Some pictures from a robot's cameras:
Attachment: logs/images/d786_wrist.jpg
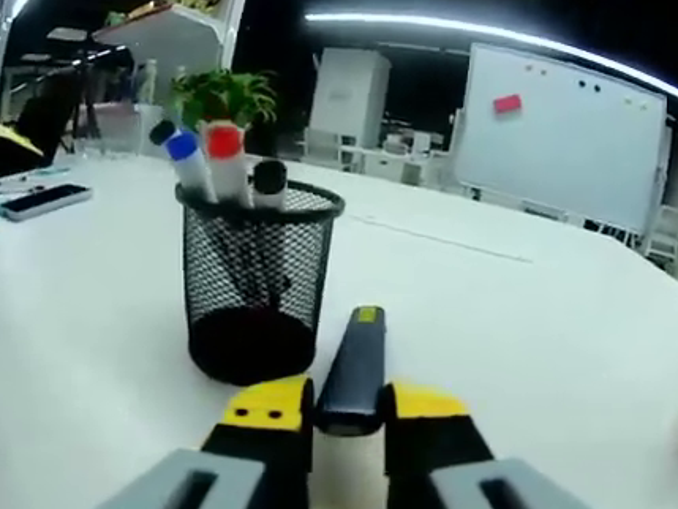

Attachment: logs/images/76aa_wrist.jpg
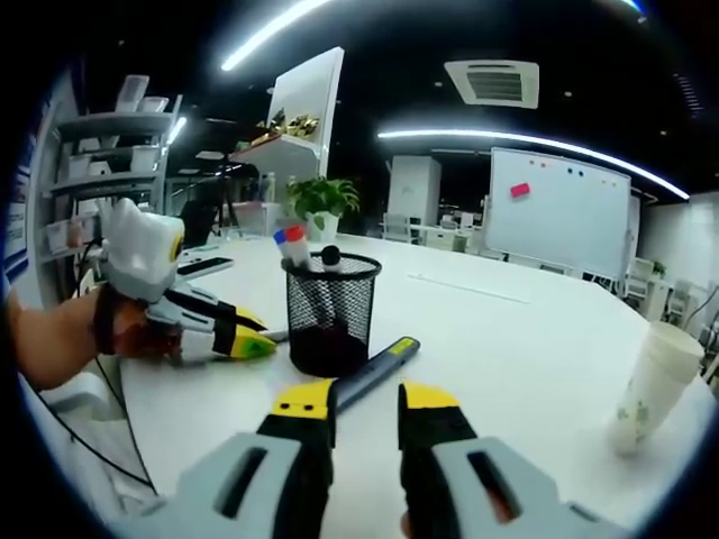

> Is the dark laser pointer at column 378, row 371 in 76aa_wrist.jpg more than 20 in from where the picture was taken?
No.
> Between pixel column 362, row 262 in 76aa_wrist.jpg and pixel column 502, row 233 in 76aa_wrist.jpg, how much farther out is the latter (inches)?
Roughly 35.5 in.
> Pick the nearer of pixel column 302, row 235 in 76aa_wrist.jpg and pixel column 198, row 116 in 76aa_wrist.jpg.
Pixel column 302, row 235 in 76aa_wrist.jpg.
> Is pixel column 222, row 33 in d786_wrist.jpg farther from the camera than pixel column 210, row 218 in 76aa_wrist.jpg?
Yes.
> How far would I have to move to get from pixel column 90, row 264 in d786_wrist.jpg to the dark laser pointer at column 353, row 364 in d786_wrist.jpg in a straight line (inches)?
Roughly 10.1 in.
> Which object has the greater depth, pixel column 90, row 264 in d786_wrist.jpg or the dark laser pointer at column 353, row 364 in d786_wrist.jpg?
Pixel column 90, row 264 in d786_wrist.jpg.
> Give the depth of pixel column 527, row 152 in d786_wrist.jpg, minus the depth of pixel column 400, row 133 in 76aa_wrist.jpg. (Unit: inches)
-117.0 in.
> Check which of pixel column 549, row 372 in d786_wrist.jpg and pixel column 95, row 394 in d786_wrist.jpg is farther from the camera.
Pixel column 549, row 372 in d786_wrist.jpg.
